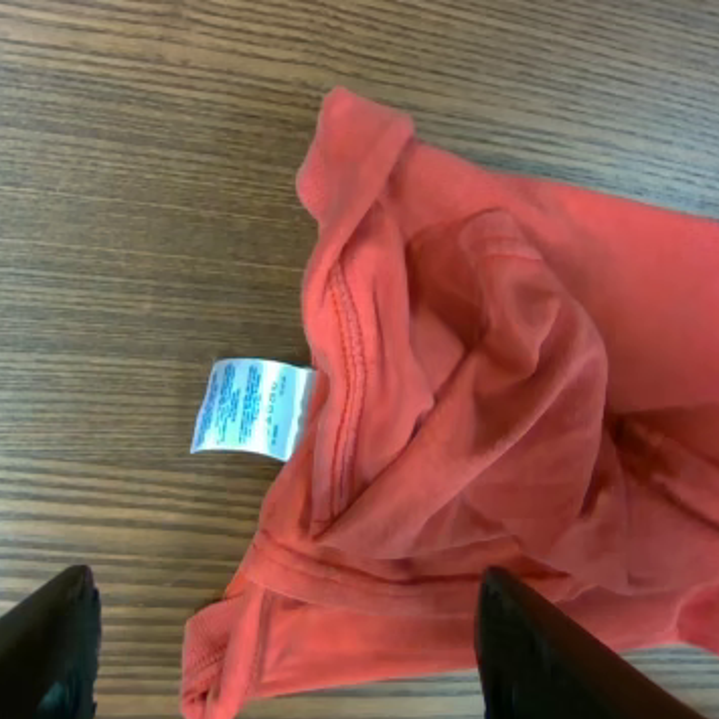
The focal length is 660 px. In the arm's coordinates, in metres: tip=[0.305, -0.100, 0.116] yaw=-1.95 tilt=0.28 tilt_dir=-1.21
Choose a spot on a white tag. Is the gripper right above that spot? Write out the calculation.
White tag: at (258, 391)
Where the gripper would land: (207, 366)
Error right in the image: about 0.016 m
Error up in the image: about -0.009 m
Image right, in the arm's axes = (cos(yaw), sin(yaw)) = (cos(-1.95), sin(-1.95)) = (-0.370, -0.929)
Image up, in the arm's axes = (-sin(yaw), cos(yaw)) = (0.929, -0.370)
Move = error right * image right + error up * image up = 0.016 * (-0.370, -0.929) + (-0.009) * (0.929, -0.370) = (-0.014, -0.012) m
Target = tip + move = (0.305, -0.100) + (-0.014, -0.012) = (0.291, -0.112) m
Distance to move = sqrt((-0.014)^2 + (-0.012)^2) = 0.018 m
Lined up (within 0.02 m)? 0.018 < 0.02, so yes
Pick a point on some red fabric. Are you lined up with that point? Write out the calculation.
Red fabric: at (600, 422)
Where the gripper would land: (207, 366)
Error right in the image: about 0.133 m
Error up in the image: about -0.019 m
Image right, in the arm's axes = (cos(yaw), sin(yaw)) = (cos(-1.95), sin(-1.95)) = (-0.370, -0.929)
Image up, in the arm's axes = (-sin(yaw), cos(yaw)) = (0.929, -0.370)
Move = error right * image right + error up * image up = 0.133 * (-0.370, -0.929) + (-0.019) * (0.929, -0.370) = (-0.067, -0.117) m
Target = tip + move = (0.305, -0.100) + (-0.067, -0.117) = (0.238, -0.217) m
Distance to move = sqrt((-0.067)^2 + (-0.117)^2) = 0.135 m
Lined up (within 0.02 m)? 0.135 >= 0.02, so no
